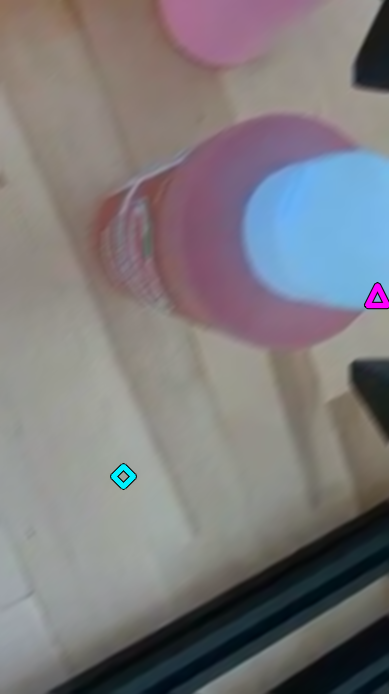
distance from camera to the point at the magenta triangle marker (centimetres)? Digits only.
10.8

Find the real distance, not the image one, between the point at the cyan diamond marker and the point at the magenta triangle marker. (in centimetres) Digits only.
18.4

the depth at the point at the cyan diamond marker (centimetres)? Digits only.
27.2

